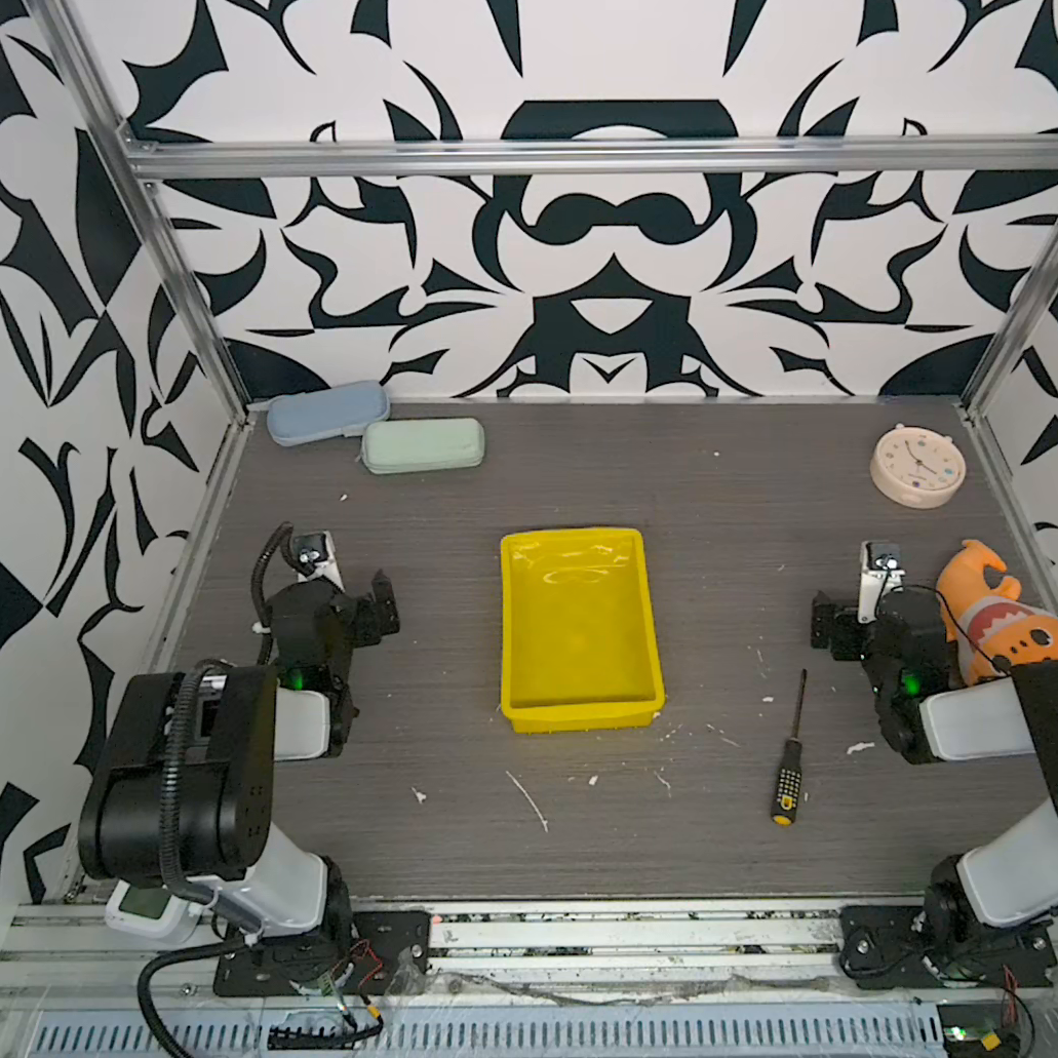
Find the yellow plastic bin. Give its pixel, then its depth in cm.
(581, 651), 97.2 cm
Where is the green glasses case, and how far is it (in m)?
(433, 441), 1.145 m
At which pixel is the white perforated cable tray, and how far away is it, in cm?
(679, 1028), 71.8 cm
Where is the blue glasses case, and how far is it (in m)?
(291, 420), 1.181 m
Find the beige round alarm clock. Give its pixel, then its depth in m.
(915, 467), 1.122 m
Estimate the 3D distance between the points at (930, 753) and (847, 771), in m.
0.20
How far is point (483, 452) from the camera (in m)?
1.15
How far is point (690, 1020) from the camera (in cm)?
72.2
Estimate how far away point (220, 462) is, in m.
1.24
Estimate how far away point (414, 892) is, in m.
0.79
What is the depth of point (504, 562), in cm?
96.1
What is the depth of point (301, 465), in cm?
118.8
